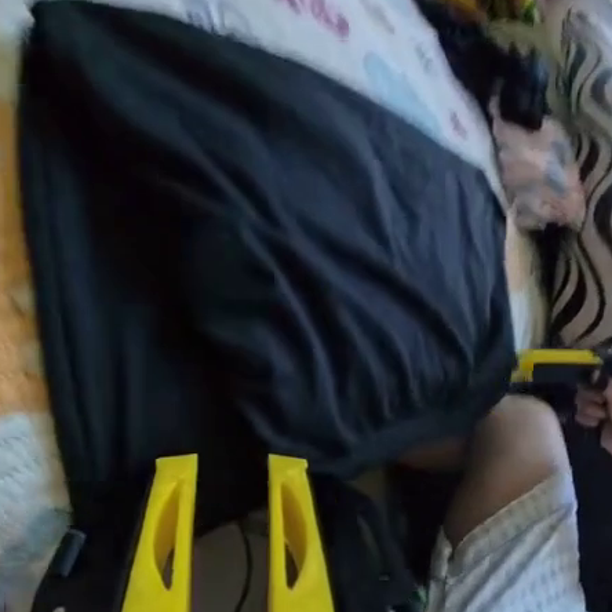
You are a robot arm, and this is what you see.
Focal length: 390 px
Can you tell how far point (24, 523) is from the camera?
Around 13.7 cm.
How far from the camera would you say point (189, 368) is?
Maybe 21.7 cm.
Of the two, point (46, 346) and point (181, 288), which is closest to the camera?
Point (46, 346) is in front.
